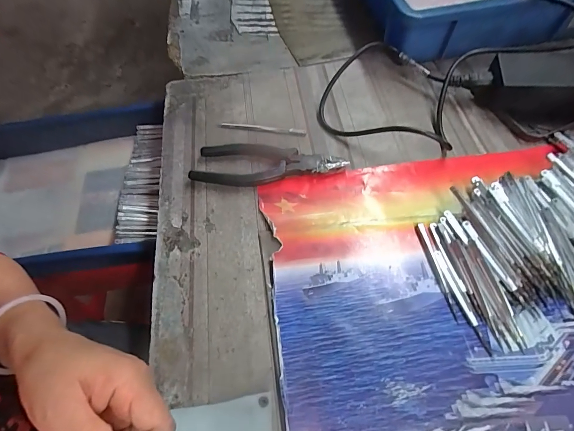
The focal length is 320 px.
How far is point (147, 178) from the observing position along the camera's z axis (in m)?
0.489

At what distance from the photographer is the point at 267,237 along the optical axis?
32.0cm

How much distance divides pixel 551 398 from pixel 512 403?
30 mm

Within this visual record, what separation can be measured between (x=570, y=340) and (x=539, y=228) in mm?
93

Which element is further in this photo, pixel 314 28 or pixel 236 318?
pixel 314 28

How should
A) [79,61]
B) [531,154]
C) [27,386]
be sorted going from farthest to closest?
[79,61]
[531,154]
[27,386]

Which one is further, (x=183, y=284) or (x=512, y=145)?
(x=512, y=145)

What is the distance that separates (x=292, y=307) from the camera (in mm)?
288

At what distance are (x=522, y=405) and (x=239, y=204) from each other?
293mm

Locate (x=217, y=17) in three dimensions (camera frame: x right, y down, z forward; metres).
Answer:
(-0.110, -0.310, 0.502)

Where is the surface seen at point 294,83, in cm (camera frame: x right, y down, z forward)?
(0.9, -17.6, 43.2)

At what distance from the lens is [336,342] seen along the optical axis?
0.905 feet

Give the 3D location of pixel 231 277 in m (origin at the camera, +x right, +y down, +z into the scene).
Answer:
(-0.053, 0.058, 0.304)

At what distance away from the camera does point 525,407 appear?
253 mm

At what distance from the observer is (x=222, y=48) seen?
0.470 m

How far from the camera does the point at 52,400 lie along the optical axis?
0.193 m

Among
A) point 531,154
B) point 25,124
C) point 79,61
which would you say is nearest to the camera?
point 531,154

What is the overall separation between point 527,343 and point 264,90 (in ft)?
1.259

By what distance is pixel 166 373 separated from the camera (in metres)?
0.263

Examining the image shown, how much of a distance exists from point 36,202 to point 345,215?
523 millimetres

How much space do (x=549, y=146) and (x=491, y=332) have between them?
0.726 feet

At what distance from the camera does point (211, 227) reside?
1.079 feet

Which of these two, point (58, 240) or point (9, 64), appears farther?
point (9, 64)
